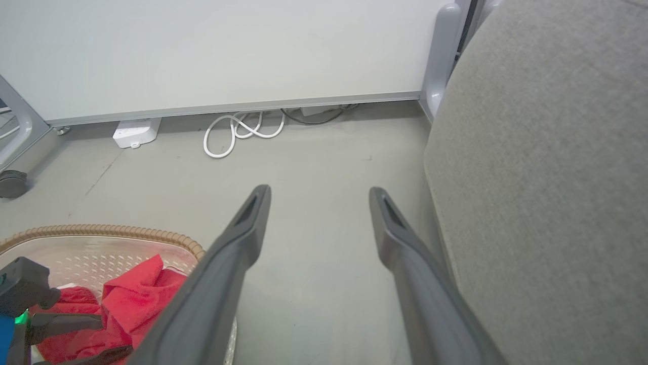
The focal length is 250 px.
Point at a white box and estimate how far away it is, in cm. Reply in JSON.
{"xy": [136, 133], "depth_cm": 59.9}
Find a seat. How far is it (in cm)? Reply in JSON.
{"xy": [547, 177], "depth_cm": 12.9}
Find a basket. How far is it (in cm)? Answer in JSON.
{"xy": [127, 232], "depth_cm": 25.4}
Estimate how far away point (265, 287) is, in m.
0.364
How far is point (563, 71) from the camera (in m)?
0.128
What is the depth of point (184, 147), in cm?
59.7
